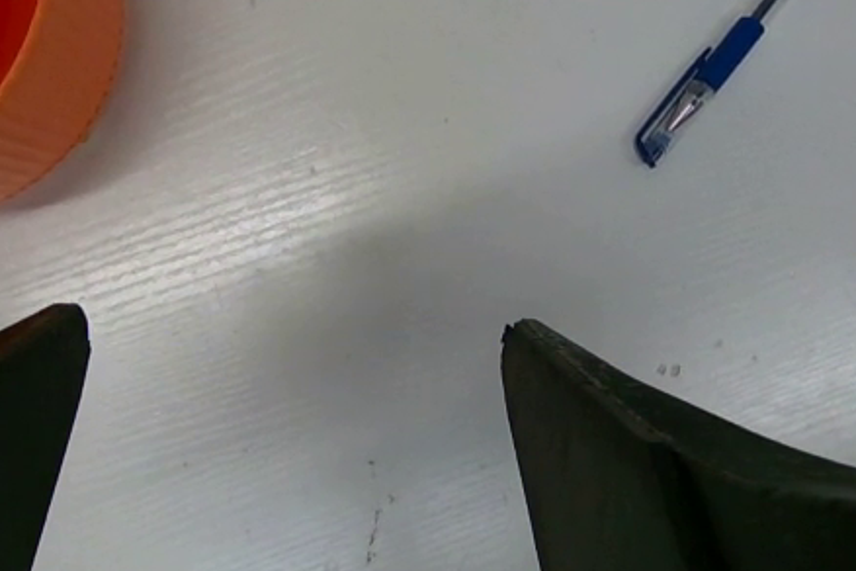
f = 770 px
> 200 millimetres forward along the gripper axis — would that still leave it short of the thin blue pen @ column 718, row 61? Answer yes or no.
No.
> Relative to my fingertips, how far to the side is the thin blue pen, in mm? Digits only. Count right as positive.
+152
